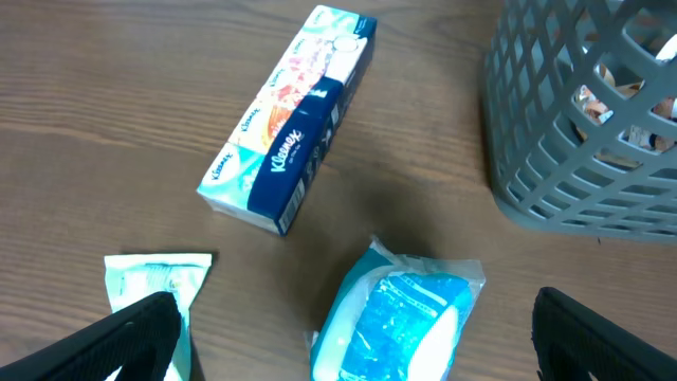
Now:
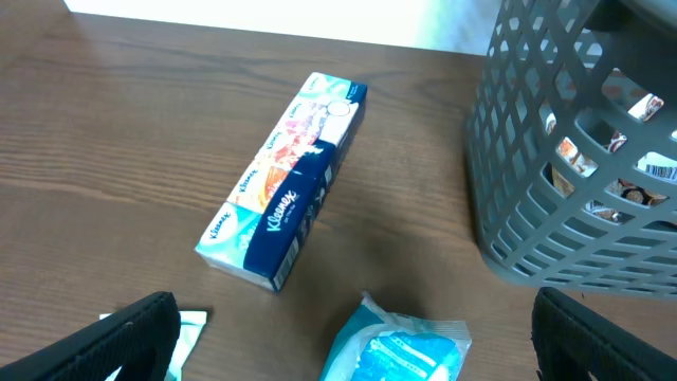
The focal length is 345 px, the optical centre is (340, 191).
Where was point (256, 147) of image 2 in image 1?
[258, 86]
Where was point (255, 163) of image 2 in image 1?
[257, 102]
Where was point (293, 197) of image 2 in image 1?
[298, 136]
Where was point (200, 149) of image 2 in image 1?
[199, 91]
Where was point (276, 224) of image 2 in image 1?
[280, 165]
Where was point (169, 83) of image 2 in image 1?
[164, 21]
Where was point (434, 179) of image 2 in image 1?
[447, 122]
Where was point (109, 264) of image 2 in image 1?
[111, 208]
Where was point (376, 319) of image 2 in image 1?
[384, 261]
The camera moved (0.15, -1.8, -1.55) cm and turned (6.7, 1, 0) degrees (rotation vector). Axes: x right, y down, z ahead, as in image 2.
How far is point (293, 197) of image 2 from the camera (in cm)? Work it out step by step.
In image 1: (298, 136)
Lens distortion: small
Corrected for the turn = (298, 136) rotated by (-6.7, -1, 0) degrees = (292, 177)
Parallax in y = 177 − 197 = -20 px
Pixels from centre = 177 − 191 = -14 px
Depth = (focal length × move down − pixels from centre × move ahead) / parallax = (345 × (-1.8) − (-14) × (-1.55)) / (-20) = (-621 − 21.7) / (-20) = -642.7 / (-20) = 32.1 cm
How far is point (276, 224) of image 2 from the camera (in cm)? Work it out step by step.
In image 1: (280, 165)
Lens distortion: small
Corrected for the turn = (280, 165) rotated by (-6.7, -1, 0) degrees = (274, 205)
Parallax in y = 205 − 224 = -19 px
Pixels from centre = 205 − 191 = 14 px
Depth = (focal length × move down − pixels from centre × move ahead) / parallax = (345 × (-1.8) − 14 × (-1.55)) / (-19) = (-621 − (-21.7)) / (-19) = -599.3 / (-19) = 31.5 cm
